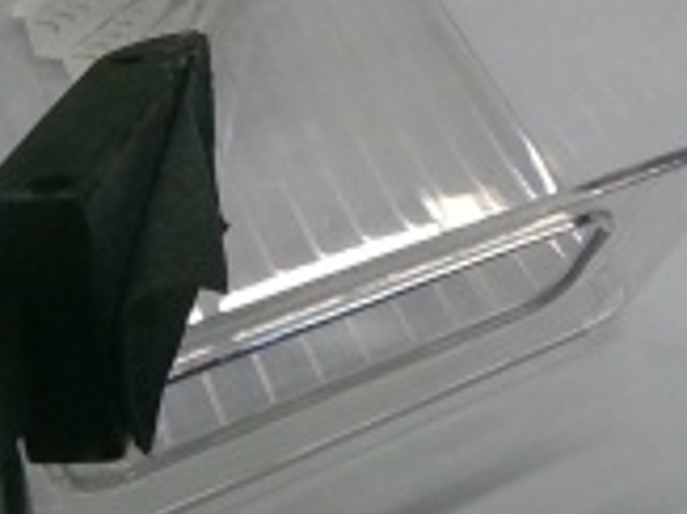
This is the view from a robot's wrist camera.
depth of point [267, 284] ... 0.195 m
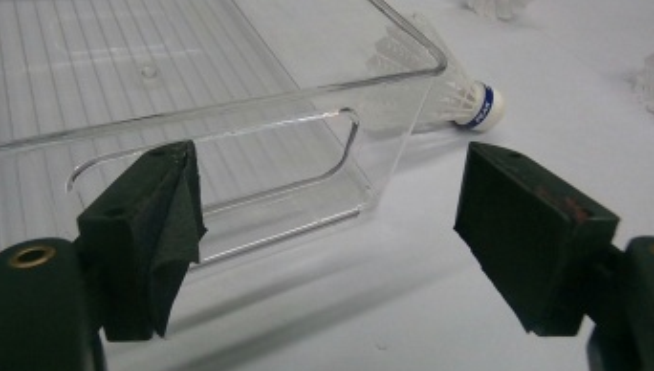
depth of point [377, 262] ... 0.176 m
